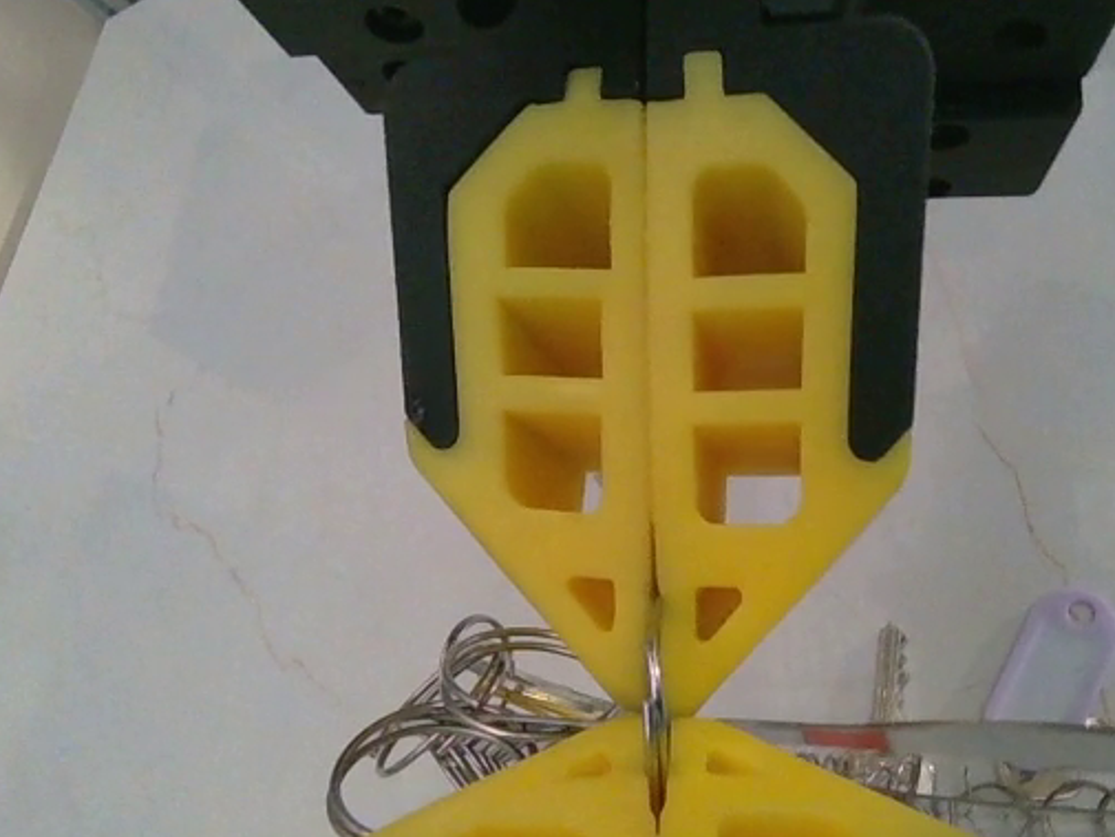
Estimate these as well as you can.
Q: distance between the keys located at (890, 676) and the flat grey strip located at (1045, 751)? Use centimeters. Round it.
4 centimeters.
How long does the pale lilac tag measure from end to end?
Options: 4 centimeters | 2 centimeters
4 centimeters
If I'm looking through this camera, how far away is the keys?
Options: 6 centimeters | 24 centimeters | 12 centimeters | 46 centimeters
24 centimeters
